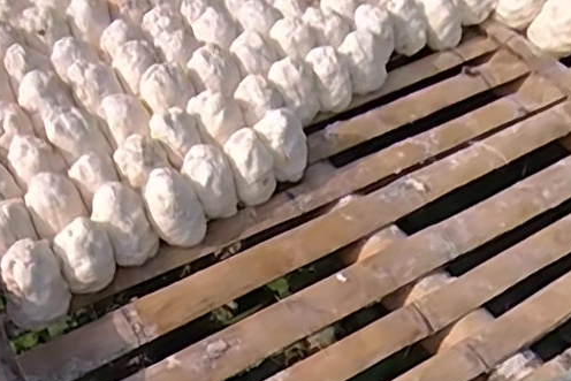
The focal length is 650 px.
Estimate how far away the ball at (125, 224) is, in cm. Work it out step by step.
Edge pixels: (101, 184), (145, 261)
True size ≈ 10.2 cm
Apparent size = sqrt((145 - 101)^2 + (261 - 184)^2) = 89 px
Depth = focal length * true size / apparent size = 650 * 10.2 / 89 = 74.5 cm
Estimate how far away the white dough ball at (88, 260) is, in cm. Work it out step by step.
Edge pixels: (72, 221), (101, 290)
True size ≈ 8.2 cm
Apparent size = sqrt((101 - 72)^2 + (290 - 221)^2) = 75 px
Depth = focal length * true size / apparent size = 650 * 8.2 / 75 = 71.1 cm
